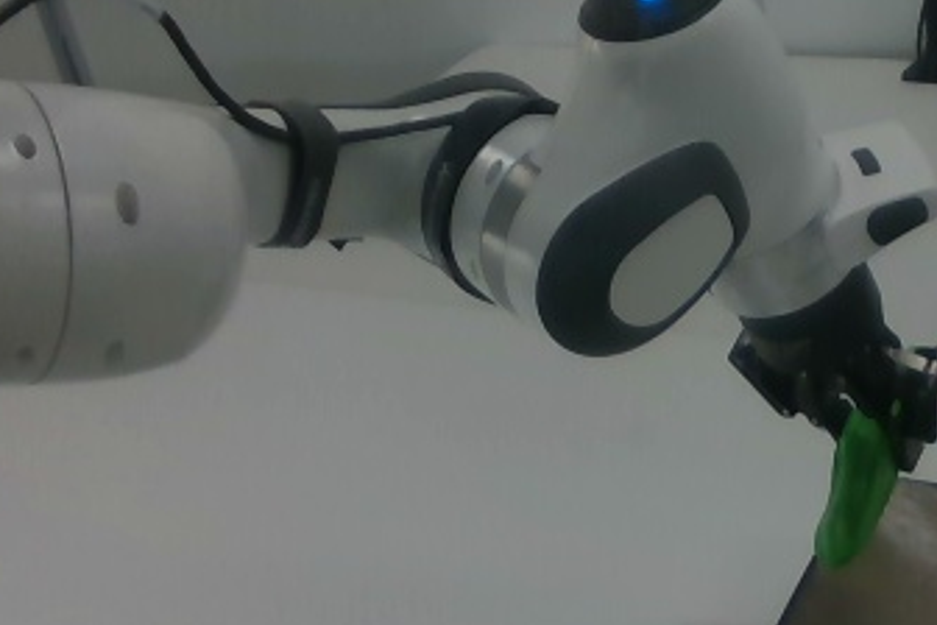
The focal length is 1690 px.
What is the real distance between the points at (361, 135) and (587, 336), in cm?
14.1
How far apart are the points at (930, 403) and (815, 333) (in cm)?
8.3
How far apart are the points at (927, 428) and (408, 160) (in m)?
0.324
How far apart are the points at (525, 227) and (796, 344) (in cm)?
19.1
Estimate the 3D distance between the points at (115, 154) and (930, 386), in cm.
45.7
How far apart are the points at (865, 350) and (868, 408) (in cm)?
4.7
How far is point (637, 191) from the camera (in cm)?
74.2
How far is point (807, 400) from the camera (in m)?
0.966
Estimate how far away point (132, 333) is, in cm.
60.4
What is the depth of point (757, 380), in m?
0.984
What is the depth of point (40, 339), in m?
0.591
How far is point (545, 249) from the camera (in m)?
0.739
